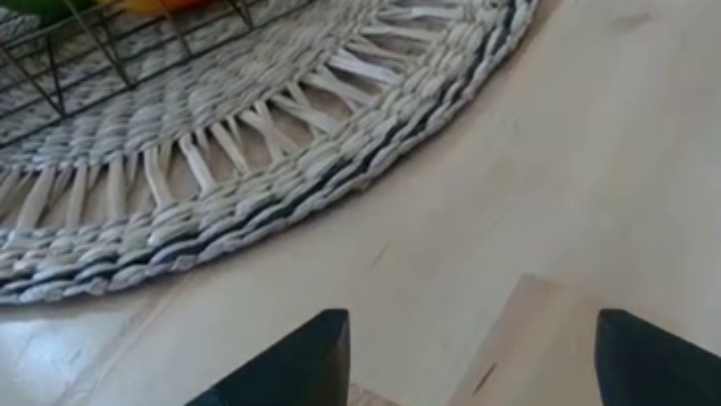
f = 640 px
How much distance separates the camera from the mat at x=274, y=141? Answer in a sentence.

The mat at x=274, y=141 is at a depth of 22.5 centimetres.

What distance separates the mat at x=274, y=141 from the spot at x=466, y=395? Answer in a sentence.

Between the mat at x=274, y=141 and the spot at x=466, y=395, the distance is 11.7 centimetres.

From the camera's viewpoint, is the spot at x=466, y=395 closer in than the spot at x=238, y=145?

yes

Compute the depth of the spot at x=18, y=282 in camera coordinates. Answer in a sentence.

The image puts the spot at x=18, y=282 at a depth of 20.0 centimetres.

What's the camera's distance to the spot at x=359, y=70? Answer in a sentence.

The depth at the spot at x=359, y=70 is 24.1 centimetres.

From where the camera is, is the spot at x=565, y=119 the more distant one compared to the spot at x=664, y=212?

yes

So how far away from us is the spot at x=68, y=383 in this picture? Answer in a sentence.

Seen from the camera, the spot at x=68, y=383 lies at a depth of 17.6 centimetres.

